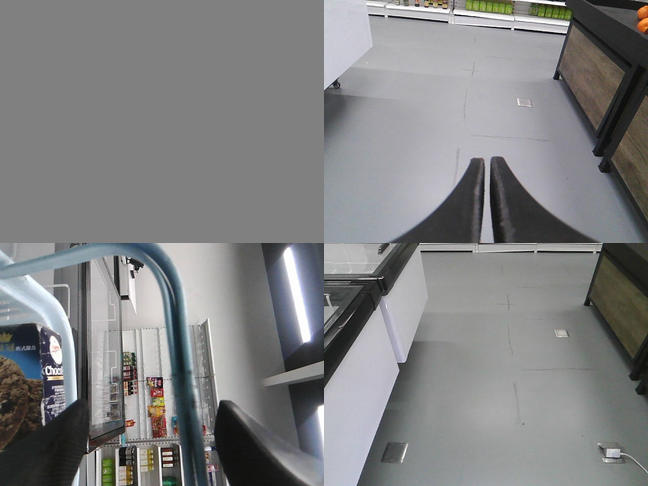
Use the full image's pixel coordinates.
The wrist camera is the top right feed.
Tell me the distance from the viewpoint to the wood-panelled stand at <587, 76>.
Answer:
Approx. 1.75 m
which one is more distant the grey floor at <415, 126> or the spot at <548, 202>
Answer:
The grey floor at <415, 126>
Seen from the camera, which is farther off, the spot at <575, 64> or the spot at <593, 104>?
Answer:
The spot at <575, 64>
